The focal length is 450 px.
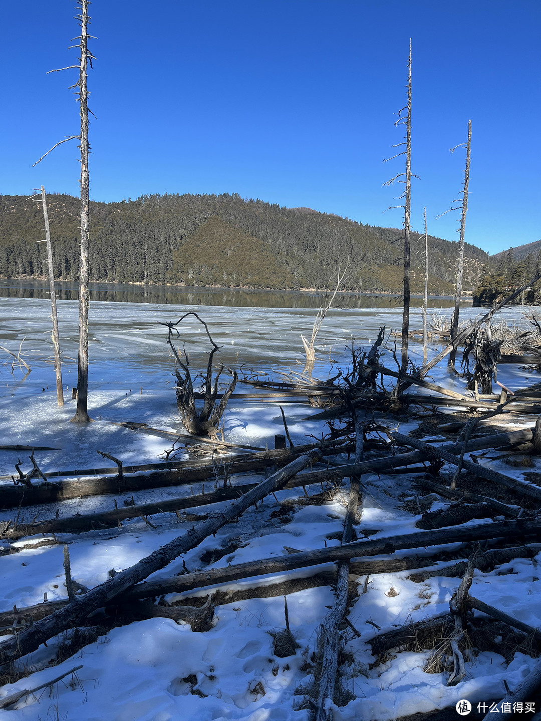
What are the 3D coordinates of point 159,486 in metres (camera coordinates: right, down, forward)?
(-1.41, 1.61, 5.76)

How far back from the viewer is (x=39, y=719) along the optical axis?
234 cm

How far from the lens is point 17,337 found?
20.3 meters

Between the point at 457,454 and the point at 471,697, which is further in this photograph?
the point at 457,454

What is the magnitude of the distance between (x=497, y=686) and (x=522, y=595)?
876mm

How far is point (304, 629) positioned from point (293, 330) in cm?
2575

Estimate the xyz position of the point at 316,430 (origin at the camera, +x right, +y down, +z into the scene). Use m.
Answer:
(0.85, 1.30, 8.38)

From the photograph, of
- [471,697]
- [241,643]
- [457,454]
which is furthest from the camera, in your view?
[457,454]

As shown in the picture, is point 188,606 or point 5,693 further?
point 188,606

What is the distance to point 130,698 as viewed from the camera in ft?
8.24

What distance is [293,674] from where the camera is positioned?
2.67 m

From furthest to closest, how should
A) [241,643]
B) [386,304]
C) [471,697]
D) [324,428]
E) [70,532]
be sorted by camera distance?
[386,304], [324,428], [70,532], [241,643], [471,697]

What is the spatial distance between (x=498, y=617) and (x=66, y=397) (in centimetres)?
1033

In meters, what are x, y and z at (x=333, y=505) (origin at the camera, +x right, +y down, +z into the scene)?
(0.72, 1.66, 5.15)

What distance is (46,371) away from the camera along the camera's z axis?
13938 mm

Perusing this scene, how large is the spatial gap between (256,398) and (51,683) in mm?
8602

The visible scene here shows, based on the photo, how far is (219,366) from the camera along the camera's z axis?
51.0 ft

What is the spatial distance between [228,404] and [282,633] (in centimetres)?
771

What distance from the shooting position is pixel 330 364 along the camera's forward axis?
1673 cm

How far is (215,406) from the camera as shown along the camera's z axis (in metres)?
8.72

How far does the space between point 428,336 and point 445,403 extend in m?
19.4

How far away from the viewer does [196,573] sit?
332 centimetres
